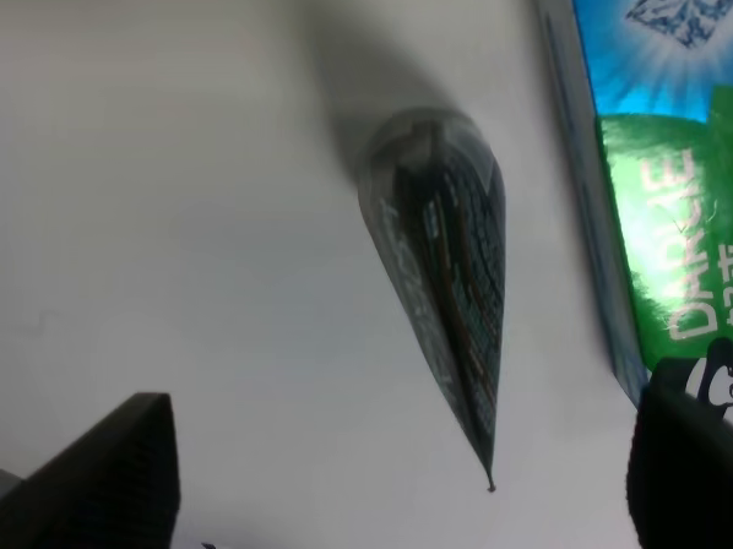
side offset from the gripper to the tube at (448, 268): Right 0.8 cm
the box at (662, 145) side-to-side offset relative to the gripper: Right 7.7 cm
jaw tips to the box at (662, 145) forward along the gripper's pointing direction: 11.9 cm
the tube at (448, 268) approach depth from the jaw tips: 4.9 cm
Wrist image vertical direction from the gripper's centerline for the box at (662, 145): Up
